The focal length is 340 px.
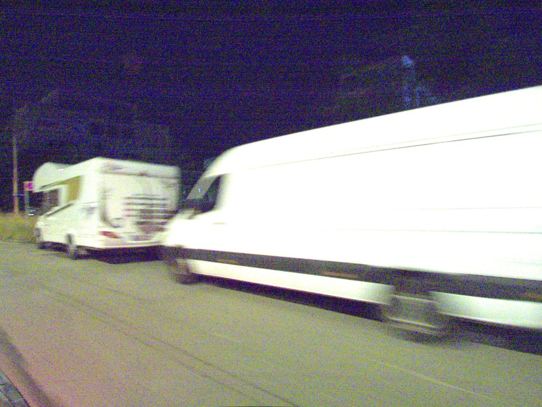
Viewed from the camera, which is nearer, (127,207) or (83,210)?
(127,207)

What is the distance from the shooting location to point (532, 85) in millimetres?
3348

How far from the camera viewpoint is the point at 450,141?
3640 mm

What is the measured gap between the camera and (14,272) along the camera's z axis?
7.56 meters

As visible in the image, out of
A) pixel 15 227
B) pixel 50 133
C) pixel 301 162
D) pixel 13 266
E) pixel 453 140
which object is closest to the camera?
pixel 453 140

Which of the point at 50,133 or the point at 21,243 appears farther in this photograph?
the point at 50,133

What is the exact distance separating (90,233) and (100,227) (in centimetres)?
58

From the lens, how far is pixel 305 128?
491 cm

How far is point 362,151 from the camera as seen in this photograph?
4.24 metres

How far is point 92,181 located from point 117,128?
5052cm

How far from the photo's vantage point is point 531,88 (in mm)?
3341

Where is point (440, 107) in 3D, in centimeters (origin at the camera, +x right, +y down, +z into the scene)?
(188, -104, 381)

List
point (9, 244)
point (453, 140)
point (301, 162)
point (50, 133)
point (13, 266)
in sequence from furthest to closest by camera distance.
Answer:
point (50, 133) > point (9, 244) > point (13, 266) > point (301, 162) > point (453, 140)

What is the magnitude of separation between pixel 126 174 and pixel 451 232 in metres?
7.86

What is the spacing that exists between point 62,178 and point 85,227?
8.15ft

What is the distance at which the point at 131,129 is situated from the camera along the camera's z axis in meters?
55.4

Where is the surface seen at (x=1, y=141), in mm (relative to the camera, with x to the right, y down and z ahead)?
(-22328, -4967, 27180)

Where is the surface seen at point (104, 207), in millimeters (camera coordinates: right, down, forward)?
(-4224, 87, 8433)

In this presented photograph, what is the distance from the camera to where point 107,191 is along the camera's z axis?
27.9 ft

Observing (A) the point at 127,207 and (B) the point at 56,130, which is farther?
(B) the point at 56,130

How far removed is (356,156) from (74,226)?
28.3 feet

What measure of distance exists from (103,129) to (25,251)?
46.2m

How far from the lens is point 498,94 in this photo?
3.45 m
